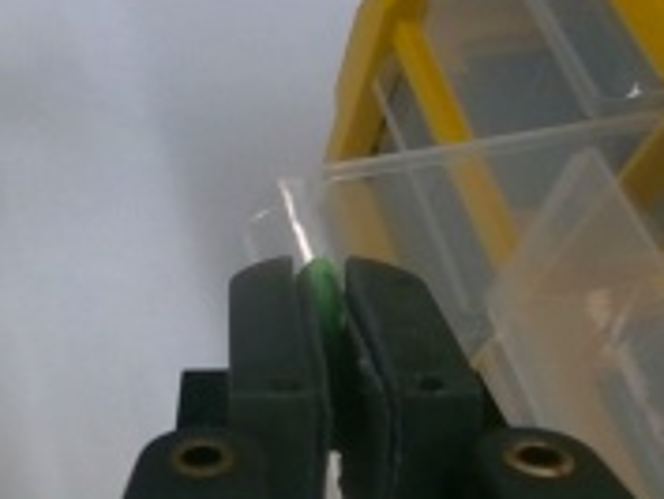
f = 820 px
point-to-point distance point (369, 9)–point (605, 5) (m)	0.130
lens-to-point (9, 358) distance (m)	0.335
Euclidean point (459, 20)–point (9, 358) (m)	0.224
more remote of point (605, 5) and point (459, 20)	point (459, 20)
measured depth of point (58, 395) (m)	0.330
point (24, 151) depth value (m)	0.396
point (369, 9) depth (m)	0.325
